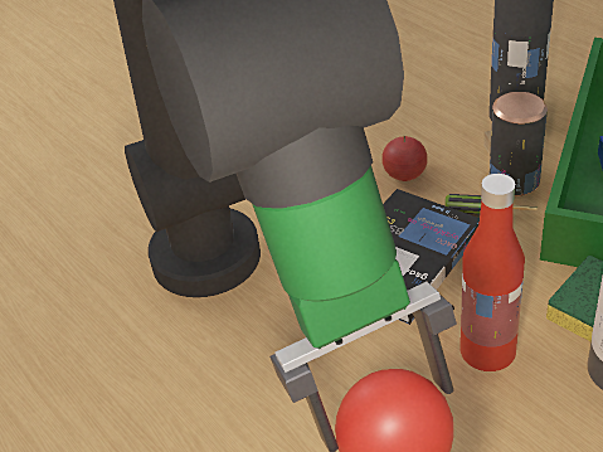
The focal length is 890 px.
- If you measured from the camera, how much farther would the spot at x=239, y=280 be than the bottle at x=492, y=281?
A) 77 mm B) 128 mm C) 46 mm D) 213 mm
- D) 213 mm
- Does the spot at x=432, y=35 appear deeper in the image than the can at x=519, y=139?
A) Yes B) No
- A) Yes
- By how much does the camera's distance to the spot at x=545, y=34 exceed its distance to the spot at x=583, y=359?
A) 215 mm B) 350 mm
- A) 215 mm
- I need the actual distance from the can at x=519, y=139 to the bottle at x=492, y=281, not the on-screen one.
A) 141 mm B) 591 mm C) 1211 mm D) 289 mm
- D) 289 mm
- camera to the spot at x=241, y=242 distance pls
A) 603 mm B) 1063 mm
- B) 1063 mm
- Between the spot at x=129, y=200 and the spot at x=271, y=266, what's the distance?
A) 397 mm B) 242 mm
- B) 242 mm
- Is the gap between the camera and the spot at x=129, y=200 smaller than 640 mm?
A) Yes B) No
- B) No
